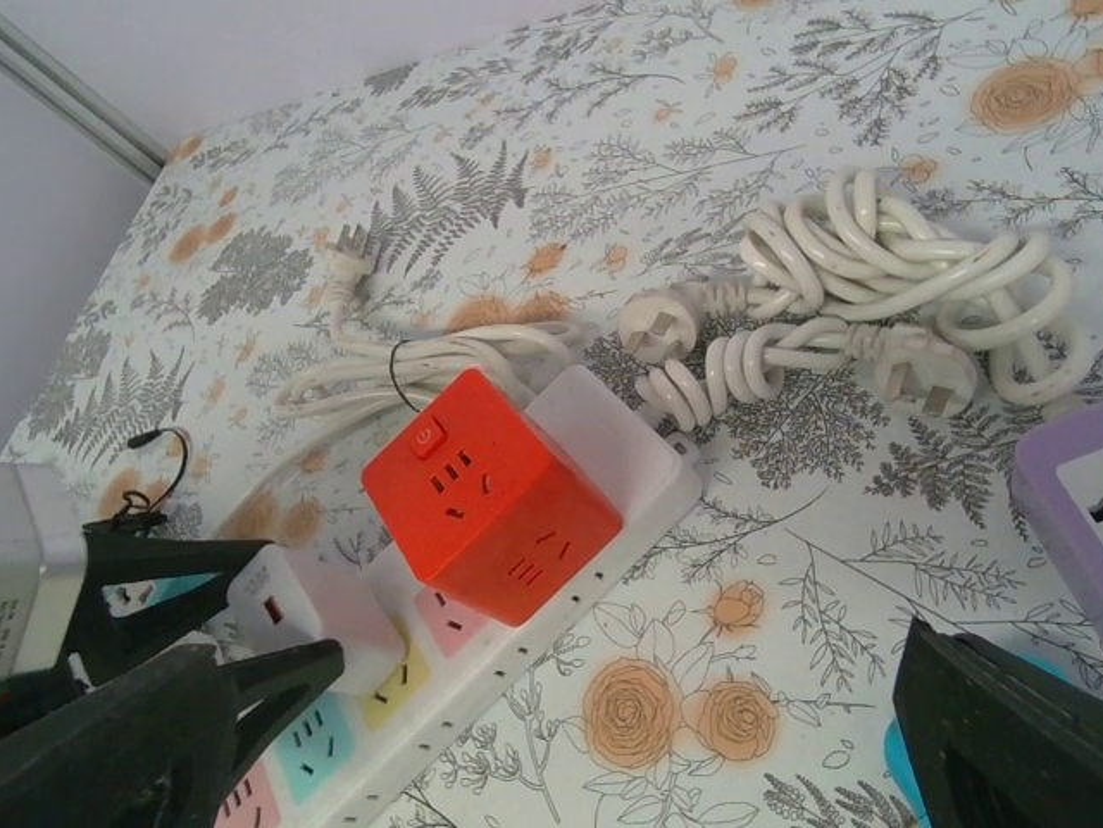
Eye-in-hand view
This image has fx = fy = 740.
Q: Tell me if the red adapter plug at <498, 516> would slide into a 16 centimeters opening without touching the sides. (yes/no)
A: yes
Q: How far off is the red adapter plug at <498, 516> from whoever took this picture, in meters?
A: 0.232
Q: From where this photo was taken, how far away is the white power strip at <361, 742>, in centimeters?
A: 28.8
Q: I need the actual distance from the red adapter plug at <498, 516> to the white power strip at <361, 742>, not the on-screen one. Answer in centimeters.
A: 12.5
